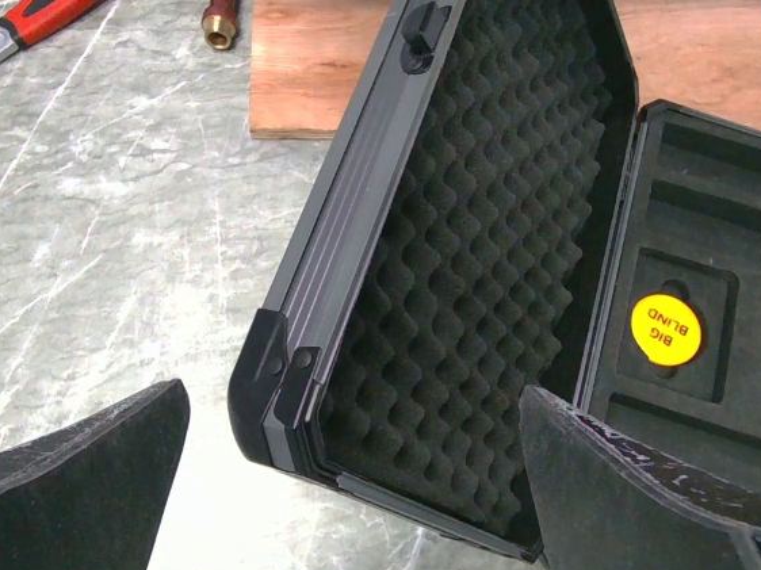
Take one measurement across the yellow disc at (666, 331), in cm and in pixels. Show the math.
Real size: about 4.8 cm
Edges: (666, 295), (666, 366)
Apparent size = 366 - 295 = 71 px
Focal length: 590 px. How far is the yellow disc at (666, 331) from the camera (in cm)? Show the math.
Distance from the camera = focal length * real size / apparent size = 590 * 4.8 / 71 = 39.9 cm
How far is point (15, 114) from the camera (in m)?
0.438
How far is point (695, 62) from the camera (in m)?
0.479
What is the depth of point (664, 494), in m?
0.079
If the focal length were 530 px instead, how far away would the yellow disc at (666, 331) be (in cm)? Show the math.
Distance from the camera = focal length * real size / apparent size = 530 * 4.8 / 71 = 35.8 cm
